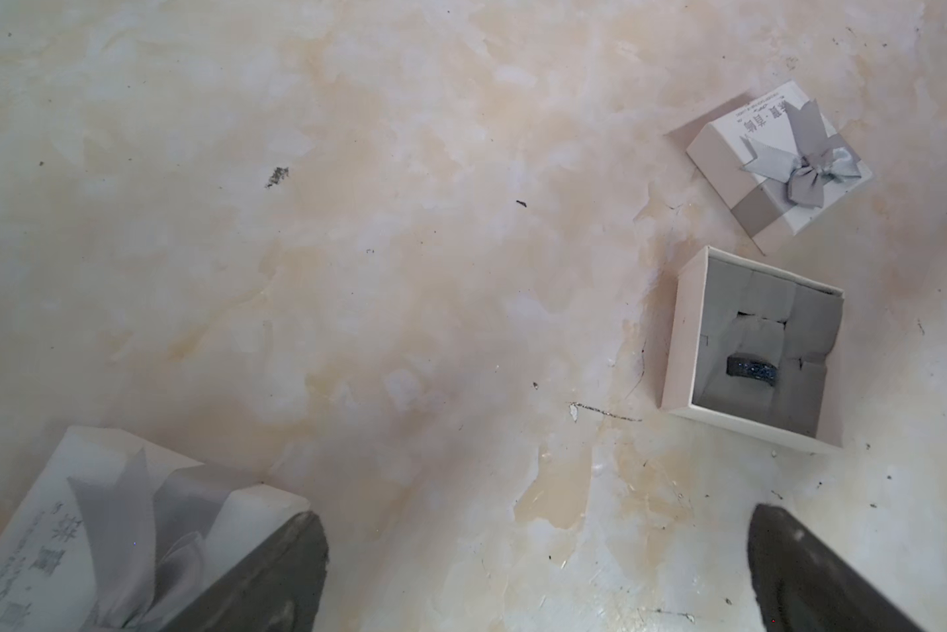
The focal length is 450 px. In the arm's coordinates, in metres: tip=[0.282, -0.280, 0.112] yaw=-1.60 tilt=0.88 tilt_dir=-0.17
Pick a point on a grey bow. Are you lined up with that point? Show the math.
Grey bow: pixel (825, 159)
Spot straight below the gripper: (493, 511)
Gap right in the image: about 0.177 m
Gap up in the image: about 0.166 m
Image right, in the arm's axes = (cos(yaw), sin(yaw)) = (cos(-1.60), sin(-1.60)) = (-0.029, -1.000)
Image up, in the arm's axes = (-sin(yaw), cos(yaw)) = (1.000, -0.029)
Move = gap right * image right + gap up * image up = 0.177 * (-0.029, -1.000) + 0.166 * (1.000, -0.029) = (0.161, -0.182) m
New position = tip + move = (0.282, -0.280) + (0.161, -0.182) = (0.443, -0.462) m
Length of the move = sqrt(0.161^2 + (-0.182)^2) = 0.243 m
Lined up (within 0.02 m)? 0.243 >= 0.02, so no
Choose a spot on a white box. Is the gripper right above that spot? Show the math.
White box: pixel (688, 311)
Spot straight below the gripper: (493, 511)
Gap right in the image: about 0.091 m
Gap up in the image: about 0.083 m
Image right, in the arm's axes = (cos(yaw), sin(yaw)) = (cos(-1.60), sin(-1.60)) = (-0.029, -1.000)
Image up, in the arm's axes = (-sin(yaw), cos(yaw)) = (1.000, -0.029)
Move = gap right * image right + gap up * image up = 0.091 * (-0.029, -1.000) + 0.083 * (1.000, -0.029) = (0.080, -0.093) m
New position = tip + move = (0.282, -0.280) + (0.080, -0.093) = (0.362, -0.373) m
Length of the move = sqrt(0.080^2 + (-0.093)^2) = 0.123 m
Lined up (within 0.02 m)? 0.123 >= 0.02, so no
